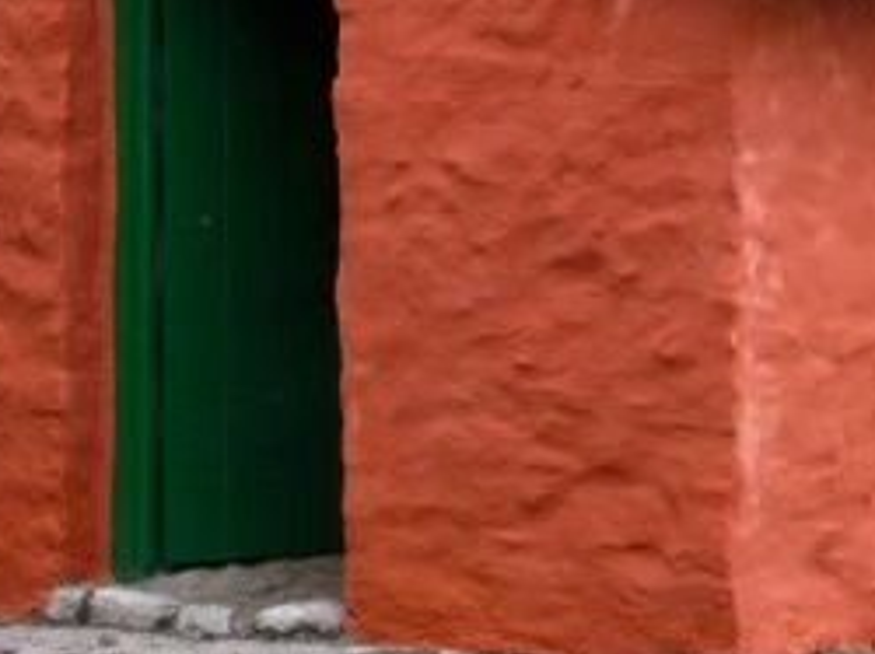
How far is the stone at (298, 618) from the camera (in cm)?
853.9
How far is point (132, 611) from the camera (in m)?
8.77
